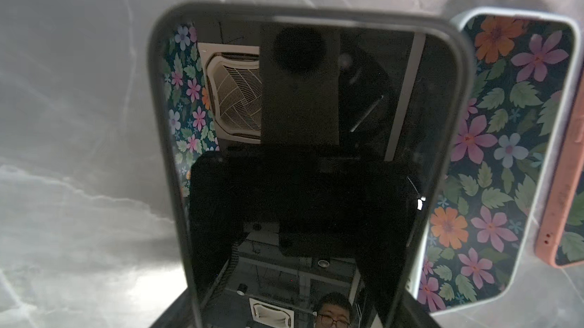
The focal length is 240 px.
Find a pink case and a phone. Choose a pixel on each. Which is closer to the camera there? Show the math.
Pink case: pixel (562, 191), depth ≈ 14.5 cm
Phone: pixel (527, 43), depth ≈ 11.1 cm
Comparison: 11.1 < 14.5
Answer: phone
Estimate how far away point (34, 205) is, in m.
0.087
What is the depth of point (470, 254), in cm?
14.4
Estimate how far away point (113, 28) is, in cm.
8.1
